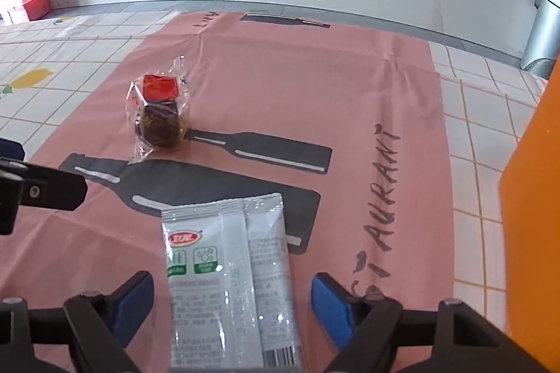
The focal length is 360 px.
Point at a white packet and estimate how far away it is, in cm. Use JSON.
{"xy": [216, 332], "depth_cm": 14.5}
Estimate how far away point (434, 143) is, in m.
0.225
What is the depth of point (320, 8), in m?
1.374
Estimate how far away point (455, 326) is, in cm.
7.4
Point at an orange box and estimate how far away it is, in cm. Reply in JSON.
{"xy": [539, 185], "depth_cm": 14.0}
